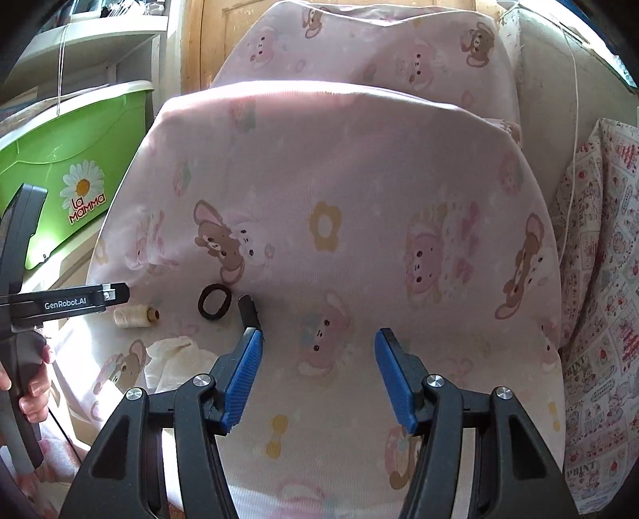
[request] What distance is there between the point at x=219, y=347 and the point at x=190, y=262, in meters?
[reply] 0.086 m
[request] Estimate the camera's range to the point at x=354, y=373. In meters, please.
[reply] 0.190 m
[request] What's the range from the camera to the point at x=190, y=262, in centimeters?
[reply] 21.4 cm
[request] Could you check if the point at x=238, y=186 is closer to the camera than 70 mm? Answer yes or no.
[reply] No
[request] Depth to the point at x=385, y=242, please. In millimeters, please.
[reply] 168 mm
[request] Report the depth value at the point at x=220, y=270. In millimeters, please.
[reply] 228 mm
